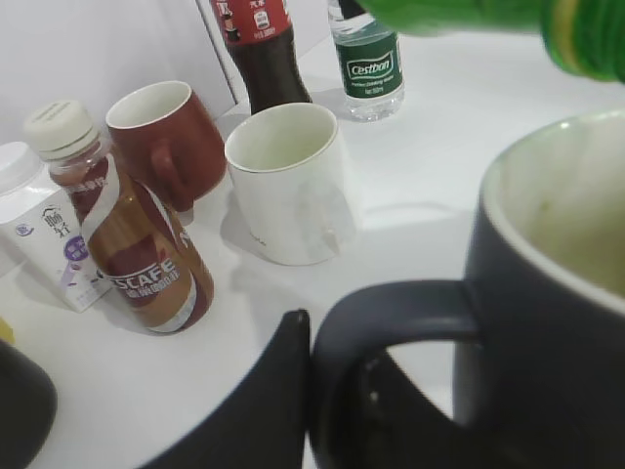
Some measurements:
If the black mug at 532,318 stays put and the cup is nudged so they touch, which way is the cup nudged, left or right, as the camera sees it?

right

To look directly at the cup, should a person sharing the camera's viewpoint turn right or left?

left

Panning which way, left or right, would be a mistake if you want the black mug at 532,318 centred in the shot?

left

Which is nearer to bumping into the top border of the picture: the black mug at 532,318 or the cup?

the cup

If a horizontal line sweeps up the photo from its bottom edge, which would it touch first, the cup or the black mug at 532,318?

the black mug

